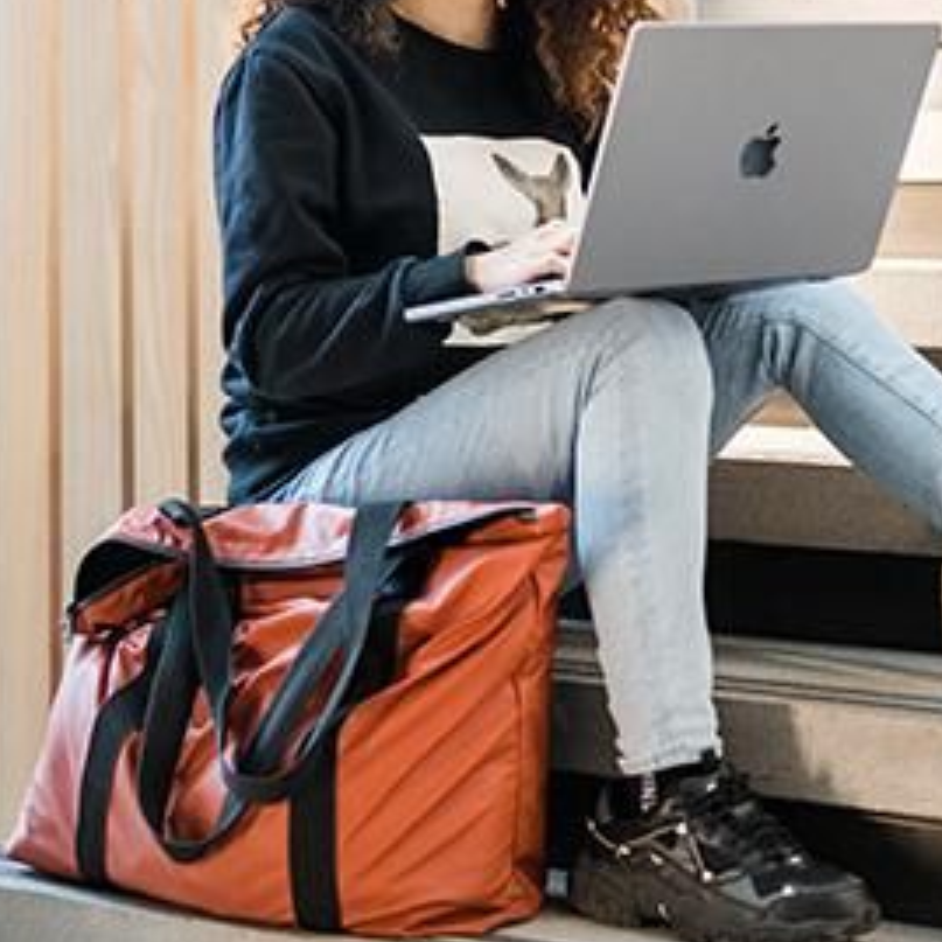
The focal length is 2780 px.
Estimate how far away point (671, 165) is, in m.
1.89
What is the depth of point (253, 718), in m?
1.83
